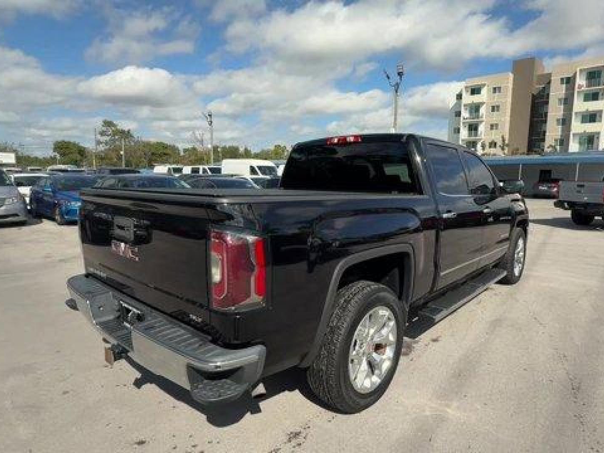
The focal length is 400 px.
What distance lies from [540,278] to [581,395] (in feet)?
12.1

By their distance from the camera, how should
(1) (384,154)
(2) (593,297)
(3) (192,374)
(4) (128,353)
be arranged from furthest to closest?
(2) (593,297), (1) (384,154), (4) (128,353), (3) (192,374)

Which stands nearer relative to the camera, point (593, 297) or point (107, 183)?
point (593, 297)

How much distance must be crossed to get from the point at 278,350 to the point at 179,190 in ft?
4.41

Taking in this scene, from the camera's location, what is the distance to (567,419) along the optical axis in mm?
2606

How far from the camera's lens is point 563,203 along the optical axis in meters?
11.7

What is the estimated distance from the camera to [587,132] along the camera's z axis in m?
53.8

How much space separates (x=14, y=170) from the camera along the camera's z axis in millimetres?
32432

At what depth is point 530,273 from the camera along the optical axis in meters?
6.44

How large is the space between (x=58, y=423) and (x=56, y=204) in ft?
35.2

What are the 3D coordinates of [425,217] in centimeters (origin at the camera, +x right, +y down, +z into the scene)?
(101, -8, 324)

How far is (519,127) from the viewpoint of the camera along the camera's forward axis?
6345 centimetres

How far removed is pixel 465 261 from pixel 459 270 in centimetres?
15

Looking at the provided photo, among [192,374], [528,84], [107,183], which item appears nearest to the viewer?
[192,374]

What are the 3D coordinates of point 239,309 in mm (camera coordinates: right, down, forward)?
(-310, 417, 2058)

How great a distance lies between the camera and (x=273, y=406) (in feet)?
9.37

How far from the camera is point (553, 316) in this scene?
14.7 ft

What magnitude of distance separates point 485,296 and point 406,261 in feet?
9.13

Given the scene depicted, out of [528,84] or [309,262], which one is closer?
[309,262]

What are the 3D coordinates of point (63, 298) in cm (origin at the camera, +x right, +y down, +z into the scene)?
(-295, 89, 522)

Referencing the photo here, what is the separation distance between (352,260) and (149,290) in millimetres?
1300

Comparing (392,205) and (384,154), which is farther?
(384,154)

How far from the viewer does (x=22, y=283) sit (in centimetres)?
587
